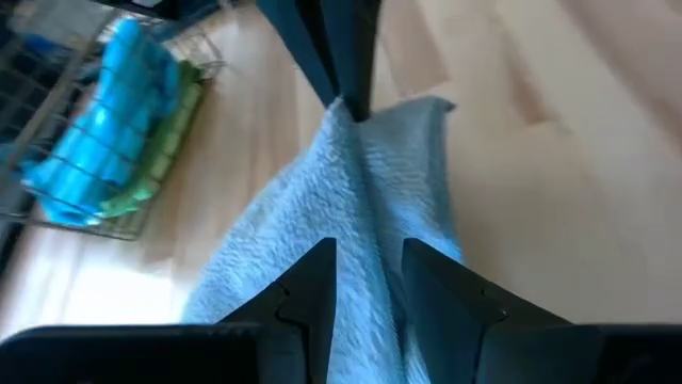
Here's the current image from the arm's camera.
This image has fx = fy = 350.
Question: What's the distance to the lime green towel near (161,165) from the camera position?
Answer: ~35 cm

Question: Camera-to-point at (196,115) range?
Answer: ~39 cm

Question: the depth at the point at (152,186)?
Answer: ~34 cm

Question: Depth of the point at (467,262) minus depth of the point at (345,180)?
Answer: ~7 cm

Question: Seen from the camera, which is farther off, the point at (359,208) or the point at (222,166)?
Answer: The point at (222,166)

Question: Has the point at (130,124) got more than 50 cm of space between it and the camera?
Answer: Nope

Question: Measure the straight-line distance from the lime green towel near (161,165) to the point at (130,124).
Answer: ~5 cm

